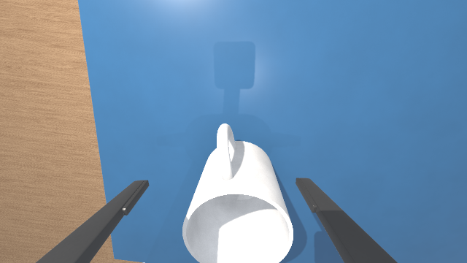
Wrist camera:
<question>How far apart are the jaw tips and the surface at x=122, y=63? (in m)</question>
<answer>0.178</answer>
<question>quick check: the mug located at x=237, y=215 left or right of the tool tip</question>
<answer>right</answer>
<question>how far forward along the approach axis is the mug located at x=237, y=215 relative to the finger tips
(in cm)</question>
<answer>7.5</answer>
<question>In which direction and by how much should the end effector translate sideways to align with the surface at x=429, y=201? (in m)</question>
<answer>right: 0.269</answer>
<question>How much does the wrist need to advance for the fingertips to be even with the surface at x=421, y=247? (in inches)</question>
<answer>3.7</answer>
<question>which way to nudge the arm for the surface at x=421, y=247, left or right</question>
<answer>right</answer>
